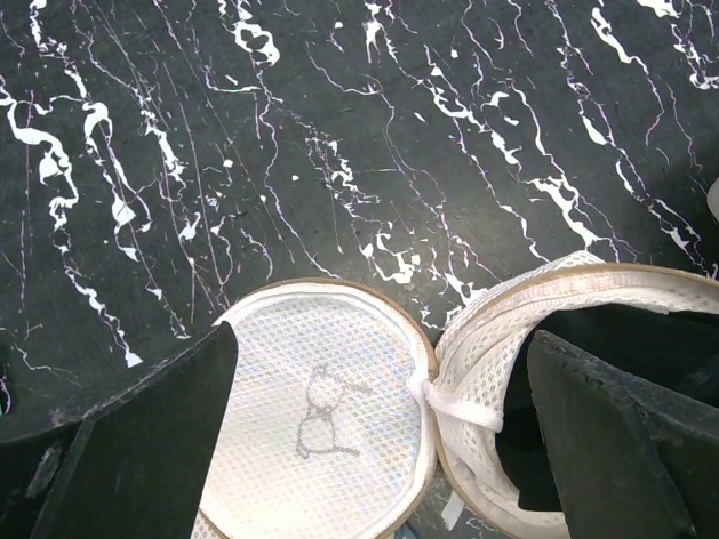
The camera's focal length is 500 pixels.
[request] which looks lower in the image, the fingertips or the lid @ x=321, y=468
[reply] the lid @ x=321, y=468
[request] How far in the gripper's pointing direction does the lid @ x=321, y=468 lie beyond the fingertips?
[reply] 0.8 inches
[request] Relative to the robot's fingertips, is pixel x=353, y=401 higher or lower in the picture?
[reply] lower
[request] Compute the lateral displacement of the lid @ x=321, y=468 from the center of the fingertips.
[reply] left 1.4 inches
